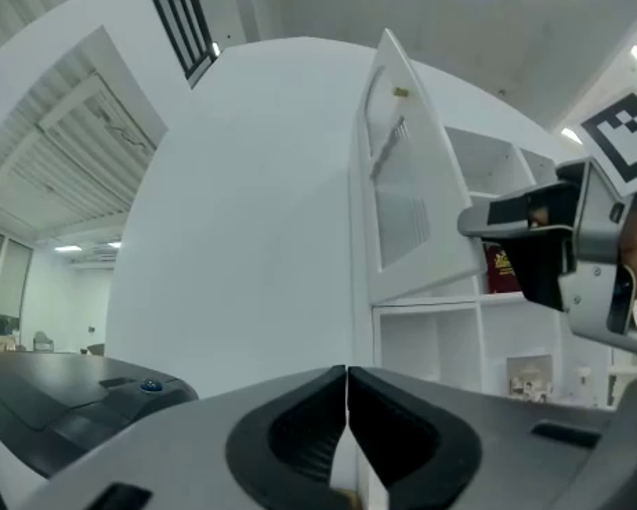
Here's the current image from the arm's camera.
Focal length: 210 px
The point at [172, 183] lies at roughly 968 mm from the camera.
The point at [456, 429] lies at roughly 43 mm from the camera.
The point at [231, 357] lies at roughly 669 mm from the camera.
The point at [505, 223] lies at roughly 123 mm from the camera.
